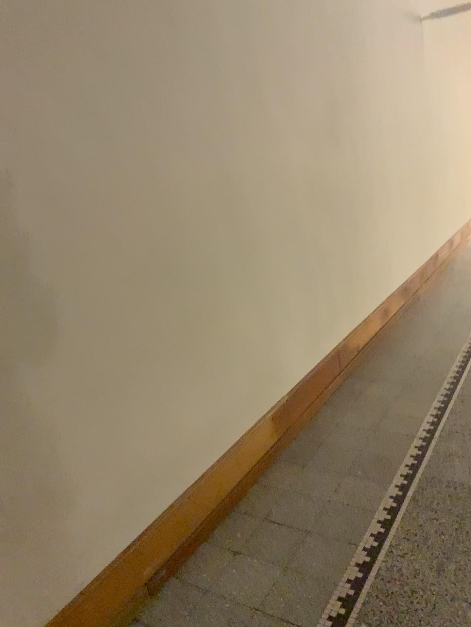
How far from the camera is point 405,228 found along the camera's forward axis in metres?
4.50

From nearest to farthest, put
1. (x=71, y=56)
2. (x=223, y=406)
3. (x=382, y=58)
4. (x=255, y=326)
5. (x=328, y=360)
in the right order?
(x=71, y=56) → (x=223, y=406) → (x=255, y=326) → (x=328, y=360) → (x=382, y=58)

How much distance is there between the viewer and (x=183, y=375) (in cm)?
203

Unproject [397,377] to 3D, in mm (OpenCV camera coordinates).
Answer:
(1011, 438, 3221)

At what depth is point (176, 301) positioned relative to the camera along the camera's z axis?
1.98 metres

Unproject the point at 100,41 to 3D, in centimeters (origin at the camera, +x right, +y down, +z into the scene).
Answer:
(-42, -83, 162)

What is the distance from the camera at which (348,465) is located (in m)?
2.40

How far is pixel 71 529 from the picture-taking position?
1570 millimetres

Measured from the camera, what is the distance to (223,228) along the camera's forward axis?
2230 mm

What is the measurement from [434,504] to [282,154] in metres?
1.76

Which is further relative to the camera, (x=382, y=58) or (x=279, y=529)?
(x=382, y=58)

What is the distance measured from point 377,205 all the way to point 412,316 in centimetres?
99

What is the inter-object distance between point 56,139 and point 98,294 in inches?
18.6

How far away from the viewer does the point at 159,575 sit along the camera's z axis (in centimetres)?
186

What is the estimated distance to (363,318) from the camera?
12.2 ft

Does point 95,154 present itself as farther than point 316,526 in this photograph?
No

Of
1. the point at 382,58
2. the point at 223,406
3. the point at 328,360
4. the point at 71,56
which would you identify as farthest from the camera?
the point at 382,58

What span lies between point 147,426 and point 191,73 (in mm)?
1353

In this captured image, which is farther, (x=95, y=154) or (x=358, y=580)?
(x=358, y=580)

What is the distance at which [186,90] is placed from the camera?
6.56 feet

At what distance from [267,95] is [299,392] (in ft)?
5.01

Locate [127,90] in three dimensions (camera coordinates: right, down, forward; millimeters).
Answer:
(-355, -720, 1729)

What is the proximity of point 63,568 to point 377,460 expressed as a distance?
4.75 feet
